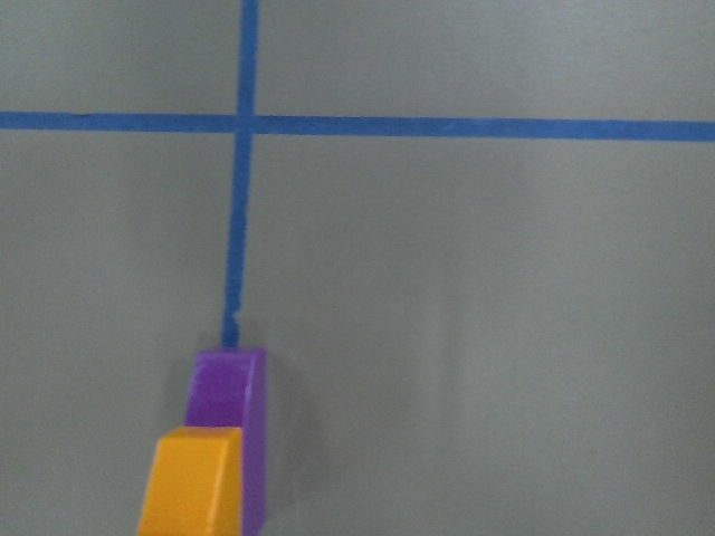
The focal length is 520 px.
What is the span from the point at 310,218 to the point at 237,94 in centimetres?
7.9

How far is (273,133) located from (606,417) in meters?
0.23

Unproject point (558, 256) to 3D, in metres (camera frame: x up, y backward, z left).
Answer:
(0.005, -0.264, -0.102)

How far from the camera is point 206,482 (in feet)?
0.71

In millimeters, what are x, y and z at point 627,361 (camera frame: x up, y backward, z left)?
(-48, -260, -135)

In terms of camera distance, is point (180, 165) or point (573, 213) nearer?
point (573, 213)

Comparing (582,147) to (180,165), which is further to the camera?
(180,165)

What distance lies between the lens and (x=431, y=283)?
27.1 centimetres

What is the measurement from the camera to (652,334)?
259 mm

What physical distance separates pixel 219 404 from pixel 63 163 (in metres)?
0.17

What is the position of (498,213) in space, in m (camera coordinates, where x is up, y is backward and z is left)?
(0.027, -0.267, -0.072)

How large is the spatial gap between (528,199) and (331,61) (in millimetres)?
127

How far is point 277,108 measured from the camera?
0.28m

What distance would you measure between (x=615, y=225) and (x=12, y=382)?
34.1 cm

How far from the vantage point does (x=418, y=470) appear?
0.887ft

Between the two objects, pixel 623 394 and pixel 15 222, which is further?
pixel 15 222

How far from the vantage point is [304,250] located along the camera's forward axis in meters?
0.28

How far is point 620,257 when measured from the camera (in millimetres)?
261

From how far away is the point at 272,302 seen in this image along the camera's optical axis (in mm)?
280

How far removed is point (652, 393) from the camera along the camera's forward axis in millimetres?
259
